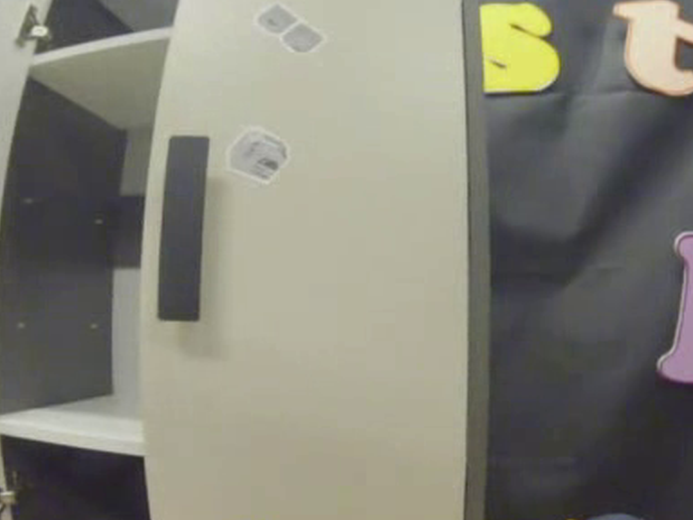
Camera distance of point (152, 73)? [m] 0.614 m
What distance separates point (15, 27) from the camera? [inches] 20.4 in
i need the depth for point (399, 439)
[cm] 43.6 cm
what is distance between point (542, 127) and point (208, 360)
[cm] 81.8 cm
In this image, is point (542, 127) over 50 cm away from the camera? yes
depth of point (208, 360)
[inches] 17.1 in
